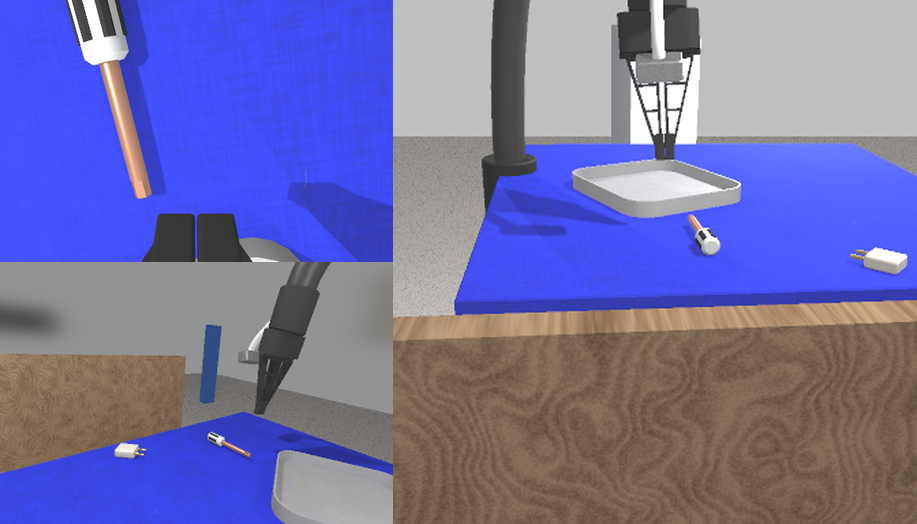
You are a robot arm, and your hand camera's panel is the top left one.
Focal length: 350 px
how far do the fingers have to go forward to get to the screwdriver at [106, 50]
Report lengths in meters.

0.079

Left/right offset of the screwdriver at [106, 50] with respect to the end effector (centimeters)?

left by 4.0

